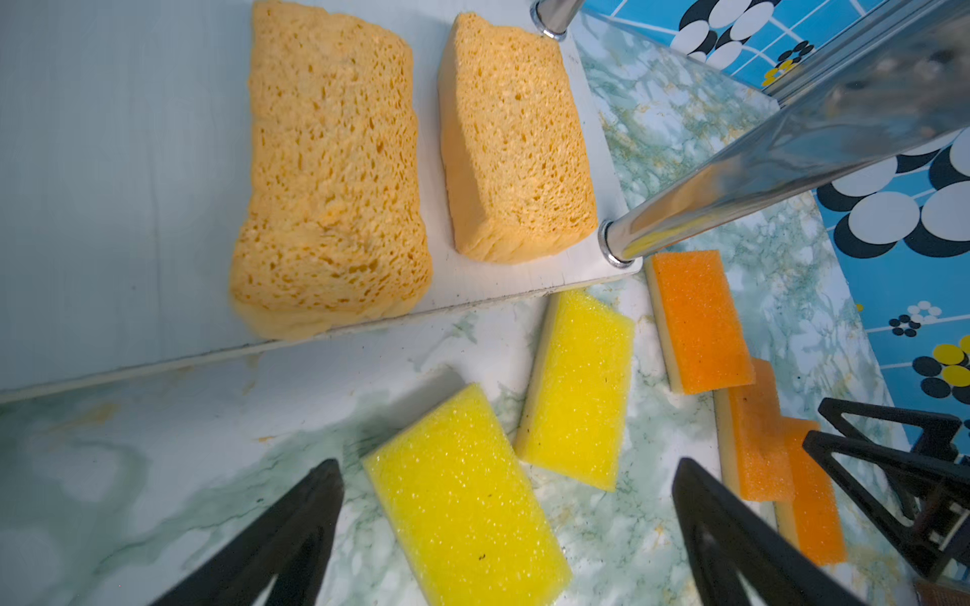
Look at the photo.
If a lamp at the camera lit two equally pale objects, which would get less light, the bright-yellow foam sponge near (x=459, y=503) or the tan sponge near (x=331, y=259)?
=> The bright-yellow foam sponge.
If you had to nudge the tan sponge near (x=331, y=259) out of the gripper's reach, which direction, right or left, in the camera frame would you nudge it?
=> Left.
